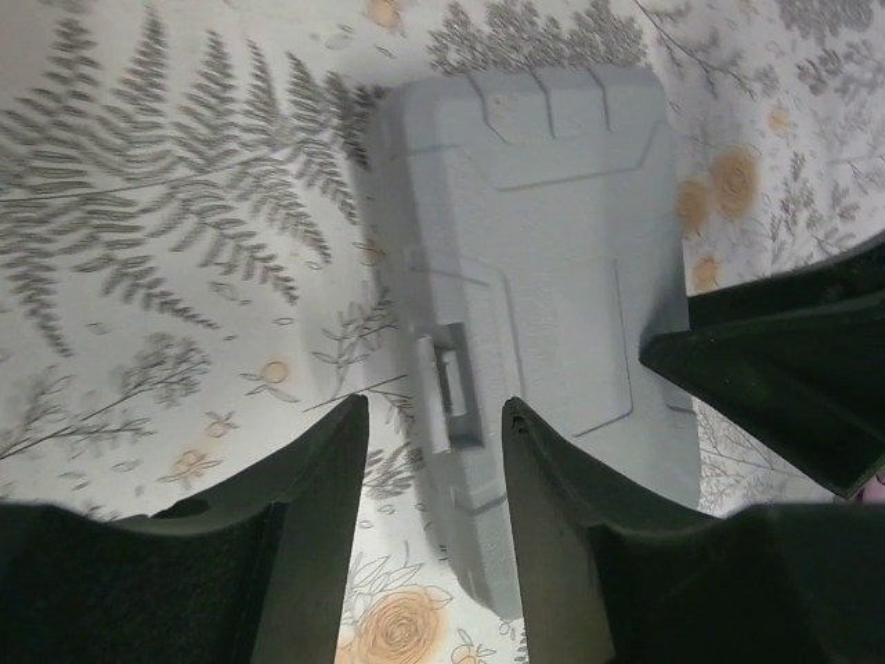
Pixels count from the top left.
* **left or right from the gripper to the grey case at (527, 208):** right
* **the grey case forward separation from the jaw tips along the approach axis:** 6.7 centimeters
